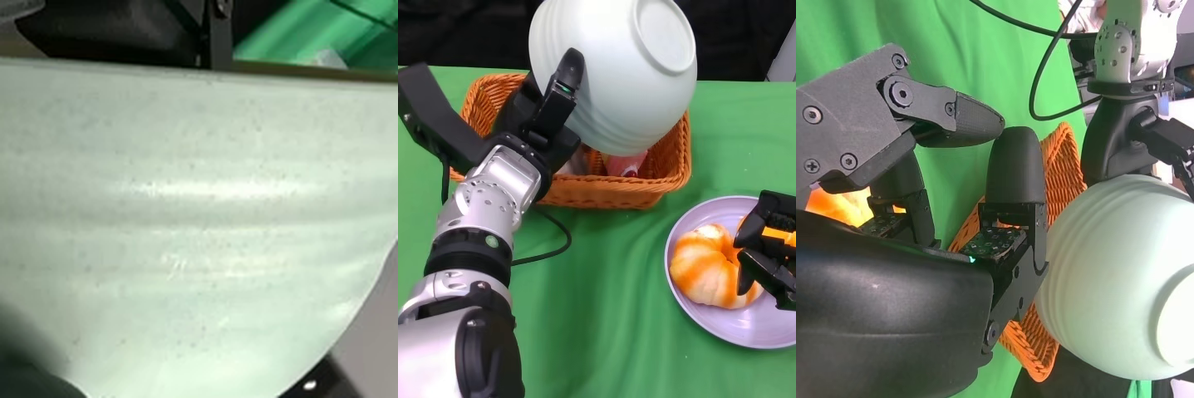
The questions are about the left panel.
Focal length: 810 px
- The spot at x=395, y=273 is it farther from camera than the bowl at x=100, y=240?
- yes
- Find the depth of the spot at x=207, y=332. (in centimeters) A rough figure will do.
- 13 centimeters
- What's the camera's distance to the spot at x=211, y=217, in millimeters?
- 112 millimeters
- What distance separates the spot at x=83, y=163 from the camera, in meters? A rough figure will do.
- 0.10 meters
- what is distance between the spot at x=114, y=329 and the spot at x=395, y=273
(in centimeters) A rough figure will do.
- 141 centimeters
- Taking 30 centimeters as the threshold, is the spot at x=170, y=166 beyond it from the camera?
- no
